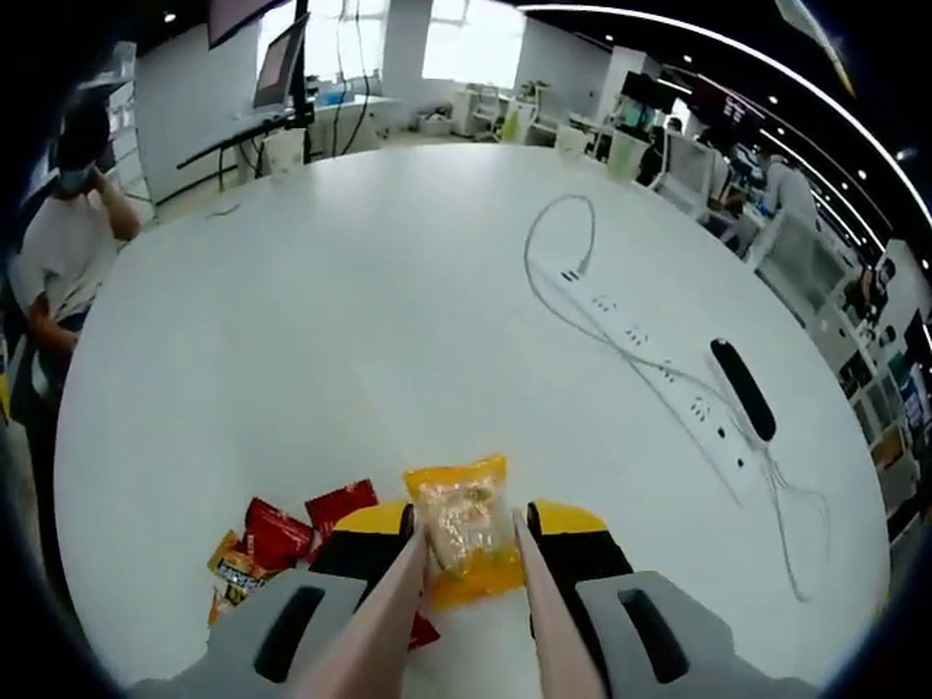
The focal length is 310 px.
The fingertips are two centimetres off the table.
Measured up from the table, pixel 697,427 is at zero centimetres.
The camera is fifteen centimetres above the table.
